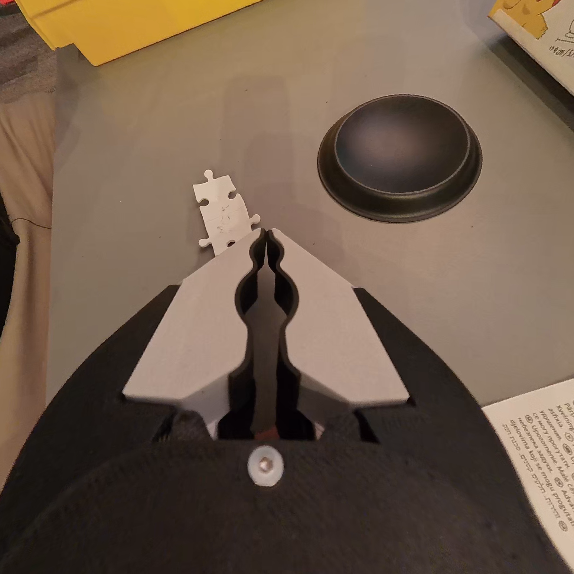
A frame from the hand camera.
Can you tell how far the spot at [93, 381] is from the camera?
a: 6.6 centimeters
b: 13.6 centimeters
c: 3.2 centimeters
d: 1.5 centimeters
a
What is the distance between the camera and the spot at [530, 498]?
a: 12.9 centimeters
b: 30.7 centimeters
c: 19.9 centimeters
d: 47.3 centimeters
a
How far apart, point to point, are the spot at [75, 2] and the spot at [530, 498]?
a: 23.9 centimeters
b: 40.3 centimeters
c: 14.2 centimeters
b
